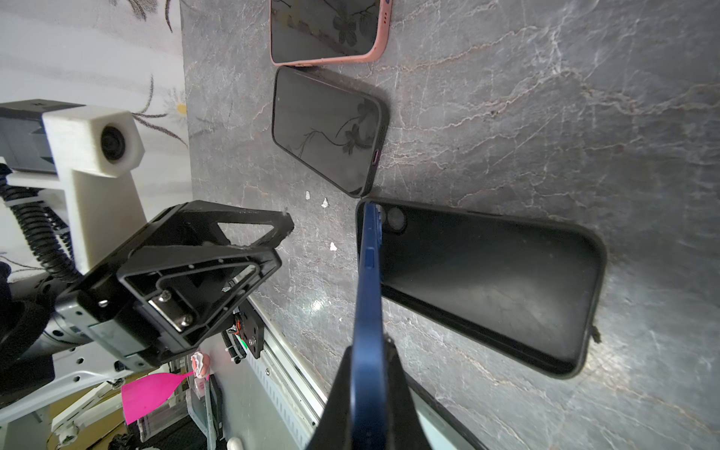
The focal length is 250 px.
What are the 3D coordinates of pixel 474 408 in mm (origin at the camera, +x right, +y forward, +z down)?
(70, 170, 120)

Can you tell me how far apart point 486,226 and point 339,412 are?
121 mm

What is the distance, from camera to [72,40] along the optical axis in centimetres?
43.7

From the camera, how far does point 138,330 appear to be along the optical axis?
0.514 feet

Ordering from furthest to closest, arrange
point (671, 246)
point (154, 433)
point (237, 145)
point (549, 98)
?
point (154, 433), point (237, 145), point (549, 98), point (671, 246)

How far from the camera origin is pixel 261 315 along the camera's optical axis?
400 mm

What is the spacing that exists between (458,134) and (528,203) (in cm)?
5.4

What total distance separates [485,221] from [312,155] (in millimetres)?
162

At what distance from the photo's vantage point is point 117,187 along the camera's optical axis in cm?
16.0

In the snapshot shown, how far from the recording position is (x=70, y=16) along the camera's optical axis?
42.8cm

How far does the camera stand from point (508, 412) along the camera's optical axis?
155mm

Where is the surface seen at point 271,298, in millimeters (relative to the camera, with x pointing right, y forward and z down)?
(-142, 370, 113)

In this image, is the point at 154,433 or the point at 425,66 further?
the point at 154,433

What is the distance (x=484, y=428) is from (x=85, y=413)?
1.427 meters

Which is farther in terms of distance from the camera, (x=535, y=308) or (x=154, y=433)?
(x=154, y=433)

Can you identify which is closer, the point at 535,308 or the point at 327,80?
the point at 535,308

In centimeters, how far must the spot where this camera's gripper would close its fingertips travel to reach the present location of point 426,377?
12.8

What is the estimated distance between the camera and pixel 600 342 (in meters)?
0.119

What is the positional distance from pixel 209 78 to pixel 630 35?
0.511 meters

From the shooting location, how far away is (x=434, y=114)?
0.533 feet

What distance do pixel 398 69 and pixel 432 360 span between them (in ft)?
0.647

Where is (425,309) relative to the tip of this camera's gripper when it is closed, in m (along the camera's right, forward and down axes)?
(0.042, 0.092, 0.013)

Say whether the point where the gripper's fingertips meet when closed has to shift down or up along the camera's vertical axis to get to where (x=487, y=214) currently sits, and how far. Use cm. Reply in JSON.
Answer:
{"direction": "up", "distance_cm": 5.1}

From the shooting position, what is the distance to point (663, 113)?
0.098 m

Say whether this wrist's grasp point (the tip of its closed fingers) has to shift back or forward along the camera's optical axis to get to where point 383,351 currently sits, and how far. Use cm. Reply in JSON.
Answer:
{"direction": "back", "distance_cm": 2.3}

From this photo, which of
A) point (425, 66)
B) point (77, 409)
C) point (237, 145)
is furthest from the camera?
point (77, 409)

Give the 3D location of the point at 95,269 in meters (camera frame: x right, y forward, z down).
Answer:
(-0.158, 0.147, 0.029)
